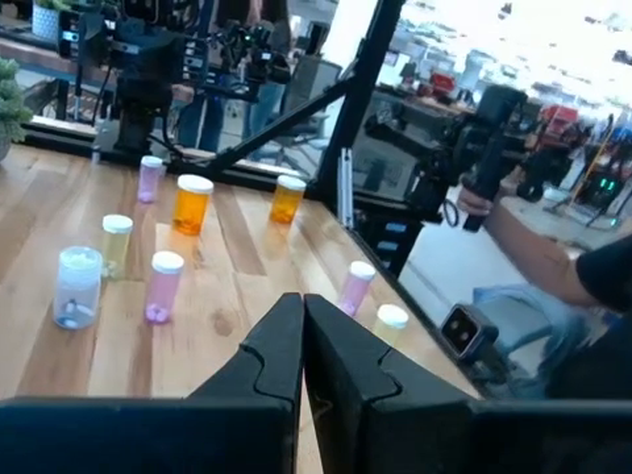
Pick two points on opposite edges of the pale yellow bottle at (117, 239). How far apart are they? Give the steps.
Physical size: about 6.7 cm
Opposite edges: (116, 278), (118, 215)
Size in the image = sqrt((118 - 116)^2 + (278 - 215)^2) = 63 px
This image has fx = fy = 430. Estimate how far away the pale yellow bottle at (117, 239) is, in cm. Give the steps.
Distance from the camera = focal length * physical size / size in the image = 430 * 6.7 / 63 = 45.7 cm
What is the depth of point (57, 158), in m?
0.67
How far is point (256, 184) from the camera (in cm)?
80.3
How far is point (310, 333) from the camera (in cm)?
8.8
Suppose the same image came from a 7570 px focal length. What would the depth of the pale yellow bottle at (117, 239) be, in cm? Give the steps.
Distance from the camera = focal length * physical size / size in the image = 7570 * 6.7 / 63 = 805.1 cm
